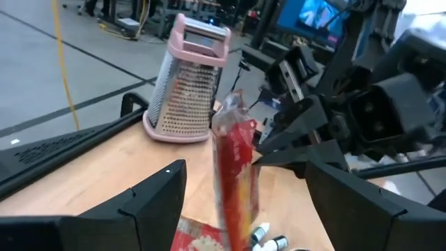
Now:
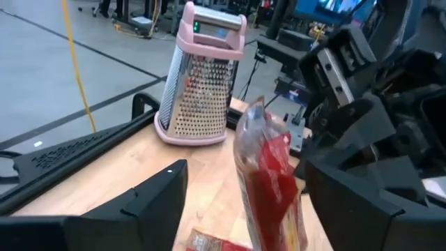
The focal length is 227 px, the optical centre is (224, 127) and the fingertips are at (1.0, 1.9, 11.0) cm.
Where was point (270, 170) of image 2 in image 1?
[234, 139]
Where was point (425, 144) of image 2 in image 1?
[348, 131]
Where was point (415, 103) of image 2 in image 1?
[345, 103]
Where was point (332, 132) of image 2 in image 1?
[287, 123]
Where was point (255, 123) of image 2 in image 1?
[230, 108]
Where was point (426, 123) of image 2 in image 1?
[351, 116]
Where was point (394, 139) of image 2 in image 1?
[329, 128]
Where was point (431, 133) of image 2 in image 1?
[353, 124]
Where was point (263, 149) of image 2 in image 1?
[233, 128]
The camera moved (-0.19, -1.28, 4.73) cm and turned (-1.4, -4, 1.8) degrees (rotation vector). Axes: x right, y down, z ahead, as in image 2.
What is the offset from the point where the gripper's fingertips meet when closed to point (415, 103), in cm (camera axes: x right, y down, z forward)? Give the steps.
Match in image 1: (345, 103)
Lens distortion: small
With the camera's turn undone = (345, 103) rotated by (1.4, 4, -1.8) degrees = (366, 92)
Parallax in x = 366 - 415 = -49 px
Pixels from centre = 366 - 224 = 142 px
Depth = (focal length · move right - pixels from centre · move ahead) / parallax = (227 · (-0.19) - 142 · 4.73) / (-49) = (-43.13 - 671.66) / (-49) = -714.79 / (-49) = 14.6 cm
Right of the camera ≈ 12.5 cm
Down from the camera ≈ -1.6 cm
From the fingertips = (right, down, depth) - fingertips = (12.5, -1.6, 14.6) - (1.0, 1.9, 11.0) = (11.5, -3.5, 3.6) cm
Would the fingertips close on that exact spot? no
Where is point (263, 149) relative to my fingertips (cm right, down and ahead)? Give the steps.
Match in image 1: (233, 128)
Lens distortion: small
With the camera's turn undone = (233, 128) rotated by (1.4, 4, -1.8) degrees = (249, 122)
Parallax in y = 122 - 149 = -27 px
Pixels from centre = 122 - 127 = -5 px
Depth = (focal length · move down - pixels from centre · move ahead) / parallax = (227 · (-1.28) - (-5) · 4.73) / (-27) = (-290.56 - (-23.65)) / (-27) = -266.91 / (-27) = 9.9 cm
Right of the camera = (x - centre x) · depth / focal length = (263 - 224) · 9.9 / 227 = 1.7 cm
Down from the camera = (y - centre y) · depth / focal length = (149 - 127) · 9.9 / 227 = 1.0 cm
From the fingertips = (right, down, depth) - fingertips = (1.7, 1.0, 9.9) - (1.0, 1.9, 11.0) = (0.7, -0.9, -1.1) cm
Would the fingertips close on that exact spot? maybe
